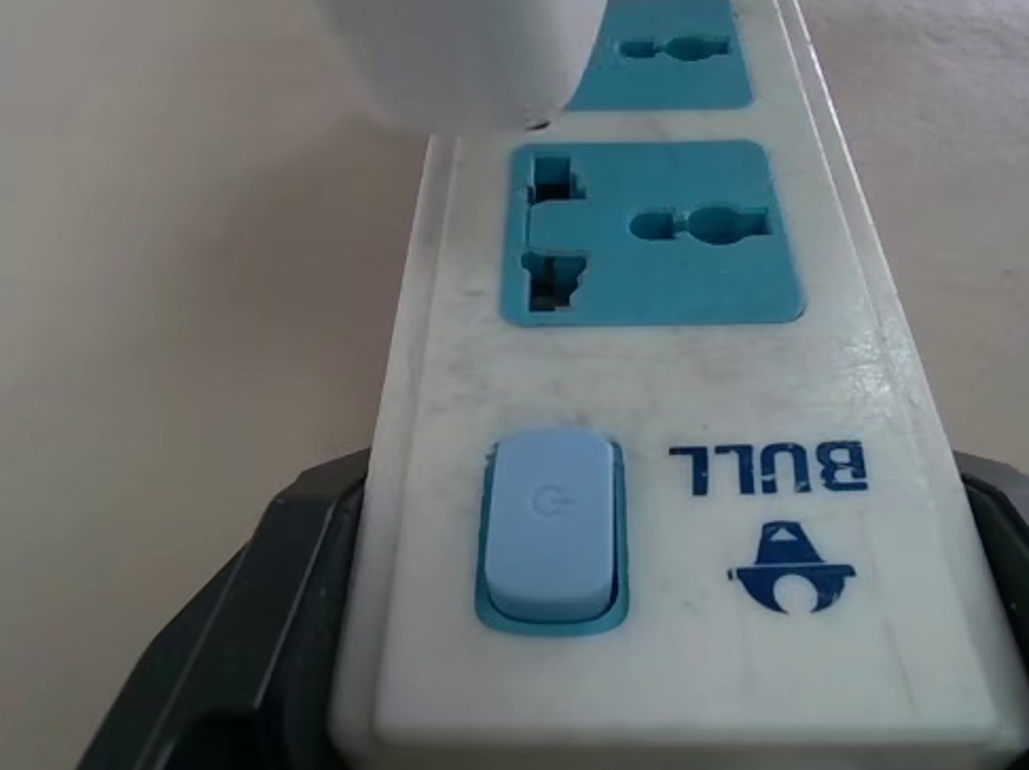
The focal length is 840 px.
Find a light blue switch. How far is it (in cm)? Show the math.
Pixel: (553, 527)
Edges: (550, 428), (550, 627)
Apparent span = 627 − 428 = 199 px
Real span ≈ 1.8 cm
Depth = focal length × real span ÷ apparent span = 840 × 1.8 ÷ 199 = 7.6 cm
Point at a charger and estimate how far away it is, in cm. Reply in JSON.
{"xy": [449, 3], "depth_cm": 7.0}
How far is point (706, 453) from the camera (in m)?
0.078
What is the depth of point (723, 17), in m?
0.127
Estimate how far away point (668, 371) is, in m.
0.084
